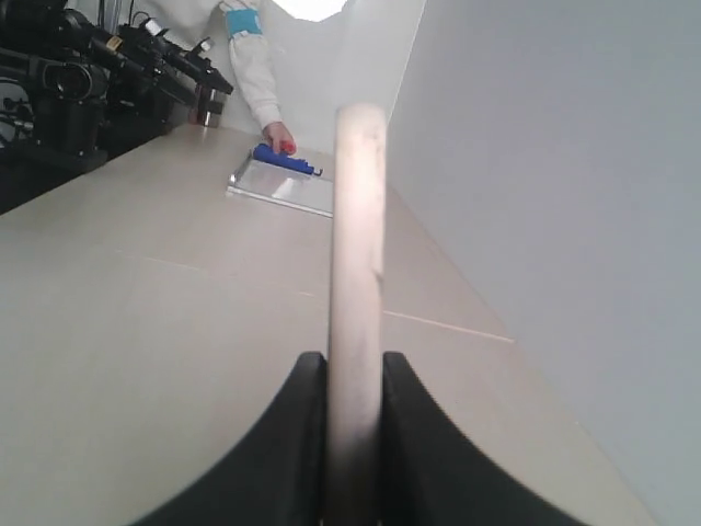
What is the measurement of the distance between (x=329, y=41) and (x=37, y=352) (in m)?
1.656

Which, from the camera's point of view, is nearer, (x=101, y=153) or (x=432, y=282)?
(x=432, y=282)

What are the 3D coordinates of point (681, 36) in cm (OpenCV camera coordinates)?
(35.0, -21.6, 57.3)

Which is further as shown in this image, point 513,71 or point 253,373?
point 513,71

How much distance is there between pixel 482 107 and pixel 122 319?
0.832m

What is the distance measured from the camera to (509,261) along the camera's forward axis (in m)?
0.834

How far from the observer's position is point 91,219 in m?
0.762

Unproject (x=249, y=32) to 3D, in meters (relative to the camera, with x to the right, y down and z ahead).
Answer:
(-0.330, -0.697, 1.802)

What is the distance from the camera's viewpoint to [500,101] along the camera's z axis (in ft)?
3.353

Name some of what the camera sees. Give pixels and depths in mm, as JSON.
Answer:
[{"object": "paint brush", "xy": [358, 273], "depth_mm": 98}]

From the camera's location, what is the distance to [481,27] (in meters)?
1.238

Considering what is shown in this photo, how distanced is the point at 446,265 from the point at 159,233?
52.3cm

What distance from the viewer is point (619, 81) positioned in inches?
26.20

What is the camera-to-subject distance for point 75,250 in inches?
25.72

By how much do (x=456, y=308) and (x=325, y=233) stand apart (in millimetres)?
299

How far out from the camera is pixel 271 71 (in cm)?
186.1

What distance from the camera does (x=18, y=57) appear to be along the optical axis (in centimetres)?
92.9

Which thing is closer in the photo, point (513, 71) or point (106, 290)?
point (106, 290)
